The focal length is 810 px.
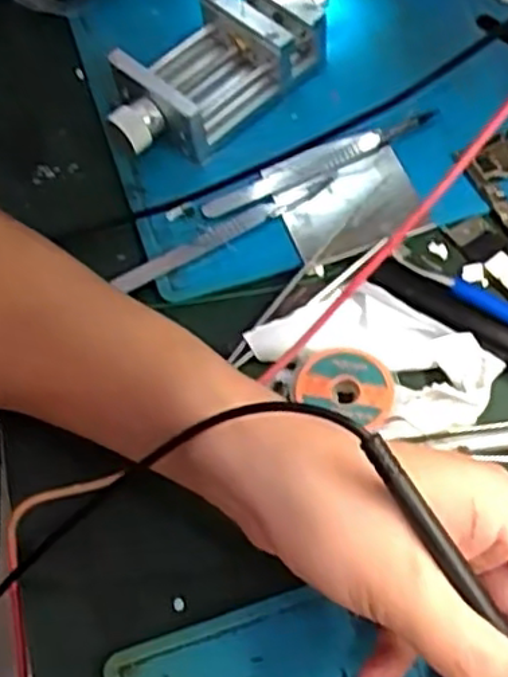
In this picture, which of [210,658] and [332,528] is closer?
[332,528]

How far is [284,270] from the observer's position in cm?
38.6

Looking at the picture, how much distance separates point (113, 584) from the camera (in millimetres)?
325

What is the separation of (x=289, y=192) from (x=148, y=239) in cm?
7.3

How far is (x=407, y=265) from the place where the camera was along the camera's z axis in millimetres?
379

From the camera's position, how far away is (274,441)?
25.8cm

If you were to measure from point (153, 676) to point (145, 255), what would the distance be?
7.53 inches

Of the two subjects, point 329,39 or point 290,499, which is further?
point 329,39

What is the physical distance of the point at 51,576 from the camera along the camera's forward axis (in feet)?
1.073

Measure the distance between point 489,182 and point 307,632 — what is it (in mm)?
234

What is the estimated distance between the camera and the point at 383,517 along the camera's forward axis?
0.247 meters

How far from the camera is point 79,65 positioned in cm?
47.3

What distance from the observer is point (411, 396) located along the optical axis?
34.1cm

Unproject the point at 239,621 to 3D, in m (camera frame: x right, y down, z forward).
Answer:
(-0.006, 0.108, 0.305)

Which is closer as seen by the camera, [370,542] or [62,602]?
[370,542]

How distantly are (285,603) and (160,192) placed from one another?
0.704 ft

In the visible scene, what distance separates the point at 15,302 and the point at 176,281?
96 millimetres

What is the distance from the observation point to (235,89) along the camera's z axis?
0.436m

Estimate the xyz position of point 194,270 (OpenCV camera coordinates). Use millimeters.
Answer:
(-27, -30, 391)

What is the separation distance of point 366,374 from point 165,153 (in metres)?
0.158

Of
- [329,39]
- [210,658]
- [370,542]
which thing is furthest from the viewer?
[329,39]

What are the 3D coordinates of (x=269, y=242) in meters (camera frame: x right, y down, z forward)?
(0.008, -0.045, 0.399)

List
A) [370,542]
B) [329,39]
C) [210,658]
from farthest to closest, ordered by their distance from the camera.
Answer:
[329,39] → [210,658] → [370,542]
